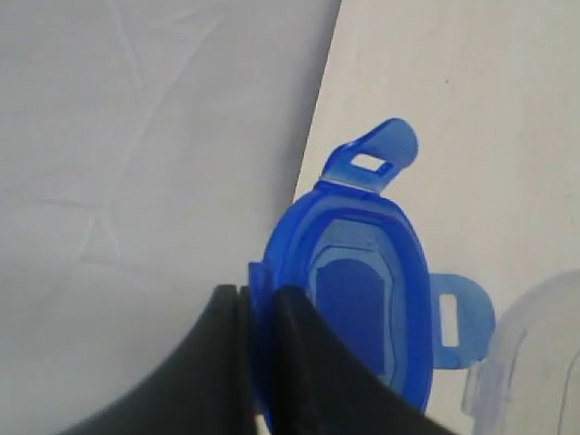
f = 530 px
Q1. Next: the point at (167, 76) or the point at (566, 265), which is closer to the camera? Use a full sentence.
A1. Comparing how far the point at (167, 76) and the point at (566, 265) are from the camera, the nearer is the point at (566, 265).

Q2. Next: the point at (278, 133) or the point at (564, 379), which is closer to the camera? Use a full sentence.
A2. Comparing how far the point at (278, 133) and the point at (564, 379) are from the camera, the nearer is the point at (564, 379).

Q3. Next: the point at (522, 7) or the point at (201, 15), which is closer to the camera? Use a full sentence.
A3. Comparing how far the point at (522, 7) and the point at (201, 15) are from the camera, the nearer is the point at (522, 7).

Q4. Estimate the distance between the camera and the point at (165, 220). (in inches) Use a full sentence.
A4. The camera is separated from the point at (165, 220) by 18.2 inches.

